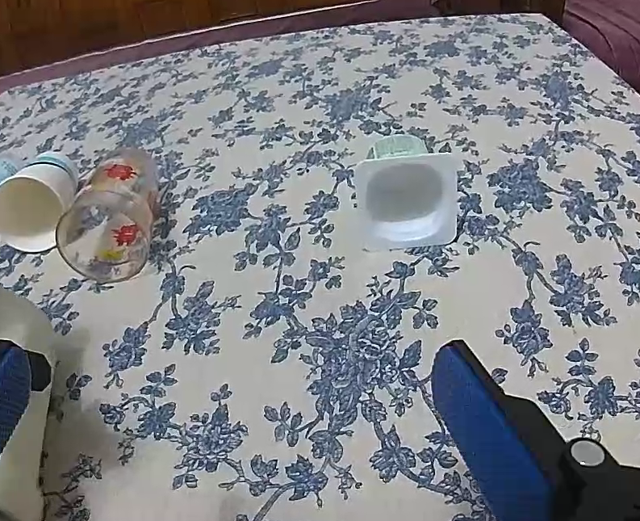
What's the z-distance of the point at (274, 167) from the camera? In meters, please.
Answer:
0.419 m
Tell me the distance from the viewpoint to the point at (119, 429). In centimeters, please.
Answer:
23.9 cm
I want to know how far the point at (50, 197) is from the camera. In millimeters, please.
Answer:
349 mm
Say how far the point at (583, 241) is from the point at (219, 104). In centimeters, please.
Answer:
41.3 cm
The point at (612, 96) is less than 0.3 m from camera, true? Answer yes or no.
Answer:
No
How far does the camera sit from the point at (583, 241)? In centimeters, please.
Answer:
30.0 cm
